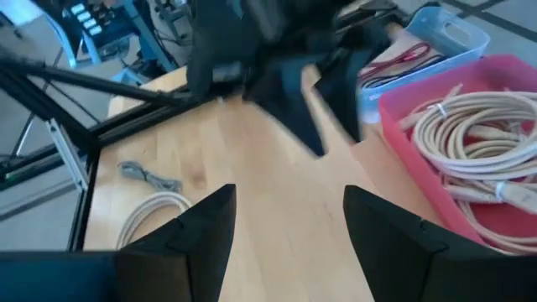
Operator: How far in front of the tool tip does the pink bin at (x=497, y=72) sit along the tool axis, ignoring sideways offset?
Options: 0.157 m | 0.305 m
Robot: 0.305 m
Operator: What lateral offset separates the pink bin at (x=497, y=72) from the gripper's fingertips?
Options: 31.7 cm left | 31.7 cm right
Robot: 31.7 cm right
